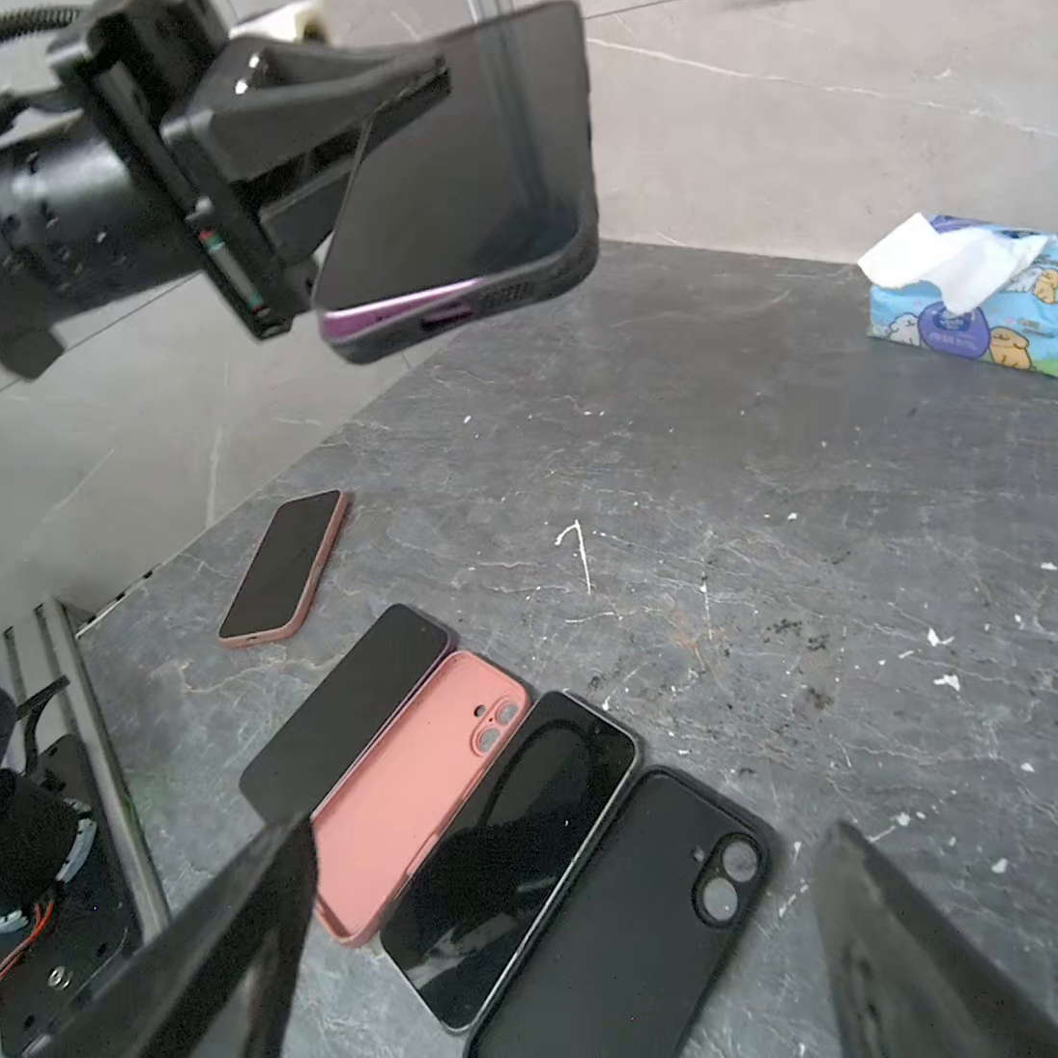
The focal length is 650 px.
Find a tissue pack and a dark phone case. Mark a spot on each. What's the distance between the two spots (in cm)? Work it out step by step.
Tissue pack: at (1037, 323), depth: about 42.7 cm
Dark phone case: at (605, 991), depth: about 27.8 cm
Gap in the image plane: about 42.2 cm
Depth gap = 42.7 - 27.8 = 14.9 cm
Straight-line distance = sqrt(gap in the image plane^2 + depth gap^2) = sqrt(42.2^2 + 14.9^2) = 44.8 cm
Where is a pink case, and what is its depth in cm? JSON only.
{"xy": [380, 822], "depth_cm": 36.4}
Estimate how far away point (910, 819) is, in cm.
29.1
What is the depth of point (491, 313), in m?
0.15
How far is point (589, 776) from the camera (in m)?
0.34
